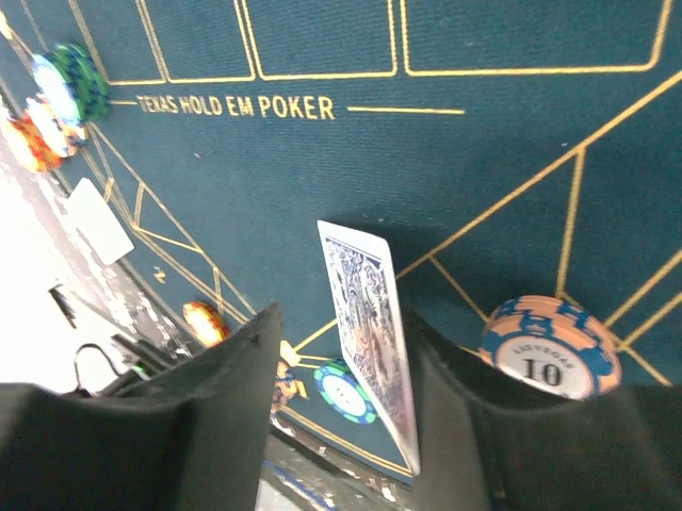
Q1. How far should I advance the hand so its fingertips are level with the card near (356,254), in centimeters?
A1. 1.6cm

